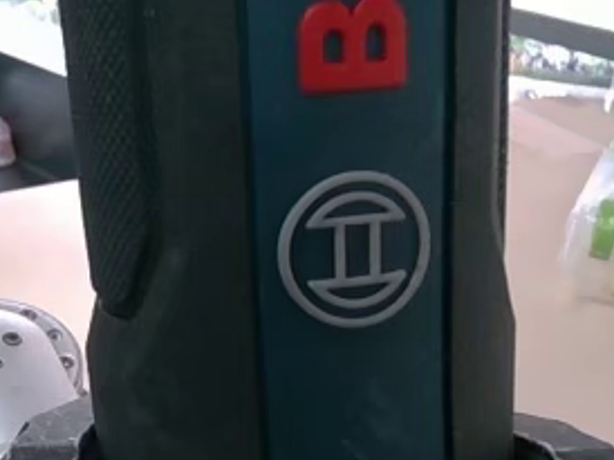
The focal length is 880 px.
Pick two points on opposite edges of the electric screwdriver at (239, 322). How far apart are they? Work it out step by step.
Physical size ≈ 3.4 cm
Edges: (92, 323), (511, 321)
Size in the image = √((511 − 92)² + (323 − 321)²) = 419 px
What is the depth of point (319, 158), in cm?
6.2
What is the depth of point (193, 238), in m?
0.064
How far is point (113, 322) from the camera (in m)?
0.070
